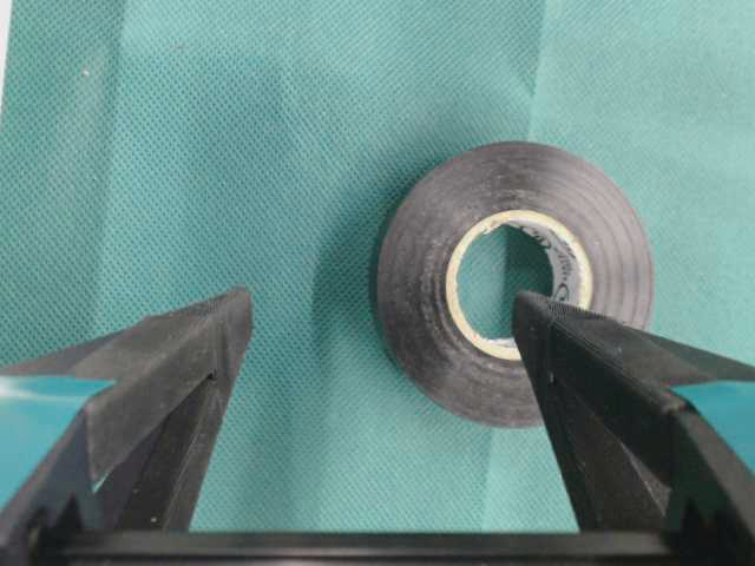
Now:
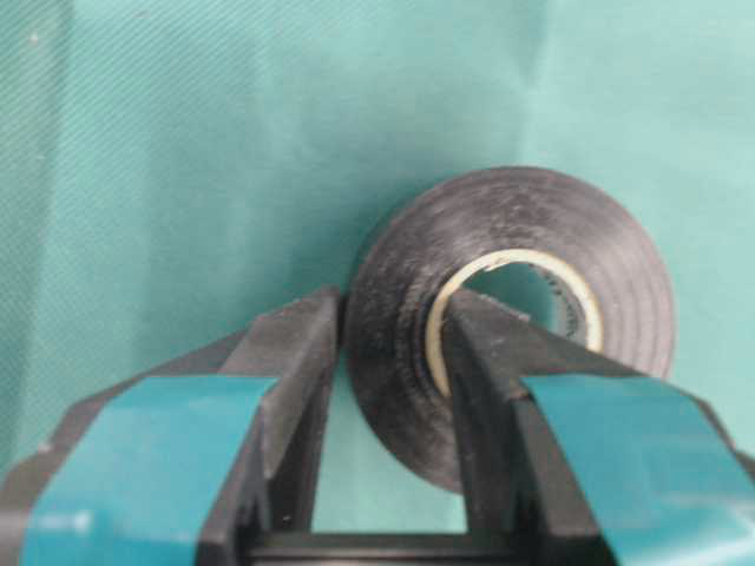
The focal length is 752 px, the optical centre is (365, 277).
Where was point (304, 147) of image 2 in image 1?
[329, 158]
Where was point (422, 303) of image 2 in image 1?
moved
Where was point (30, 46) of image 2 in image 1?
[83, 80]
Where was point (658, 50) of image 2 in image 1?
[644, 54]
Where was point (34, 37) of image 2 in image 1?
[87, 72]
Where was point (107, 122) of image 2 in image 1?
[153, 144]
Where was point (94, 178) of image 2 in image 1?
[143, 195]
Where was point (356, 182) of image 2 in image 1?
[377, 187]
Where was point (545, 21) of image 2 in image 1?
[539, 35]
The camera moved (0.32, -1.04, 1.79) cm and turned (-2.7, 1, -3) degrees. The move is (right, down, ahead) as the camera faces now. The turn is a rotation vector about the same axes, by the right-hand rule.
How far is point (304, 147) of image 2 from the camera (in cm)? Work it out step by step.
Same point in image 1: (329, 158)
Lens distortion: small
With the camera's turn undone = (329, 158) rotated by (2.7, -1, 3) degrees = (323, 119)
Disparity in y = 119 - 147 = -28 px
Pixels from centre = 119 - 277 = -158 px
Depth = (focal length * move down - pixels from centre * move ahead) / disparity = (752 * (-1.04) - (-158) * 1.79) / (-28) = (-782.08 - (-282.82)) / (-28) = -499.26 / (-28) = 17.8 cm
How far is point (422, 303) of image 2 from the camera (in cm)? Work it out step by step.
Same point in image 1: it moved, so can't triangulate
Depth ≈ 14.6 cm
